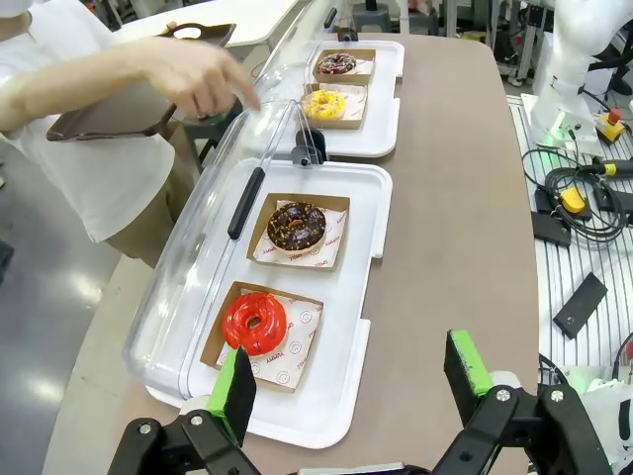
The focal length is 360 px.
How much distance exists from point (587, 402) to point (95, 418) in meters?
1.72

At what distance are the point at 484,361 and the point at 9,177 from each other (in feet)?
12.64

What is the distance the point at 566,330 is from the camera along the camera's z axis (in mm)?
548

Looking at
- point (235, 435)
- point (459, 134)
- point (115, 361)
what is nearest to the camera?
point (235, 435)

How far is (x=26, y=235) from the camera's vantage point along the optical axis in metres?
1.99

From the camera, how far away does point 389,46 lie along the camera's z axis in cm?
84.5

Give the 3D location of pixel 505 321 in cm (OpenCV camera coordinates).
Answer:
(27.2, 11.3, 45.7)

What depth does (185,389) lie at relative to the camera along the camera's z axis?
30.5cm

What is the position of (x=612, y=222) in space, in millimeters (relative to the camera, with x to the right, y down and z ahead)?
(715, -49, 652)

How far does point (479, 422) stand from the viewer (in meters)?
0.08

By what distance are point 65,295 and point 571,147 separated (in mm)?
2341

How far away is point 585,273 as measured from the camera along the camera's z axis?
2.004ft

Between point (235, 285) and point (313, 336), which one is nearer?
point (313, 336)

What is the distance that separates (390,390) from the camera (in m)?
0.43

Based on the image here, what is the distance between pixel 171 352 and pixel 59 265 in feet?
6.67

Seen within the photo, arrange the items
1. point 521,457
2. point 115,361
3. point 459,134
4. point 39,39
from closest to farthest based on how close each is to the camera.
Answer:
point 521,457 → point 39,39 → point 459,134 → point 115,361

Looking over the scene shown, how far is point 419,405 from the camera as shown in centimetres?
41.7

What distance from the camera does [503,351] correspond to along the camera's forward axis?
1.425 ft

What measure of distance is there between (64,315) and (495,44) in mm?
3261

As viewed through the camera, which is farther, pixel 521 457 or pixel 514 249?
pixel 514 249

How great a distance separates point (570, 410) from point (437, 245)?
48.4cm

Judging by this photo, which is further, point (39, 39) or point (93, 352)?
point (93, 352)

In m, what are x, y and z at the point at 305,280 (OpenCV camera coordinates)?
(-0.017, 0.057, 0.535)
